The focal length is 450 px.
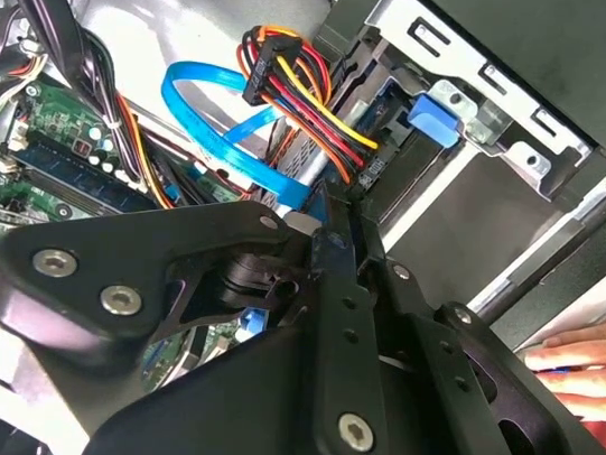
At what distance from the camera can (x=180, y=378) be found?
0.231 ft

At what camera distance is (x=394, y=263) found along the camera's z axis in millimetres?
133

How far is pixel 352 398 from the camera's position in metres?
0.07

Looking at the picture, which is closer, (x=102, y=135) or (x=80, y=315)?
(x=80, y=315)

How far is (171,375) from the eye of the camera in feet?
1.01

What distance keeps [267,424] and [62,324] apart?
0.113ft

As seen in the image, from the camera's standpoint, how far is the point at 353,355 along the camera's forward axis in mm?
79

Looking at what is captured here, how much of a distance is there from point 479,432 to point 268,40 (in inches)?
4.98

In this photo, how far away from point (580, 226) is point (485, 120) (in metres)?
0.05

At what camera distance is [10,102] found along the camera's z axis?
0.927 feet

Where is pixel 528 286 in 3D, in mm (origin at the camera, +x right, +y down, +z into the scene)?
(83, 22, 160)

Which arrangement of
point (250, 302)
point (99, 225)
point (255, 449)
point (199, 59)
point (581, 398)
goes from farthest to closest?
1. point (581, 398)
2. point (199, 59)
3. point (250, 302)
4. point (99, 225)
5. point (255, 449)

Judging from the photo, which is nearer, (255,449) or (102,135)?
(255,449)

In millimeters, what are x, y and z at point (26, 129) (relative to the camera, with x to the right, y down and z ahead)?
(-180, -64, 291)

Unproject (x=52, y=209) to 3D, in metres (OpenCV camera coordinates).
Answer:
(-0.181, -0.013, 0.323)

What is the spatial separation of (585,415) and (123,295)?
1.365ft

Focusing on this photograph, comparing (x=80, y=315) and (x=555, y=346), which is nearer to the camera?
(x=80, y=315)

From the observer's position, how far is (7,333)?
68mm

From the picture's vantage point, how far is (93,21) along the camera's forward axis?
0.909 feet

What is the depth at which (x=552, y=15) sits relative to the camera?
0.12m

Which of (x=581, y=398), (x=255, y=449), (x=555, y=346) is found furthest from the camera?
(x=555, y=346)

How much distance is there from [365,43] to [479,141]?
0.09m
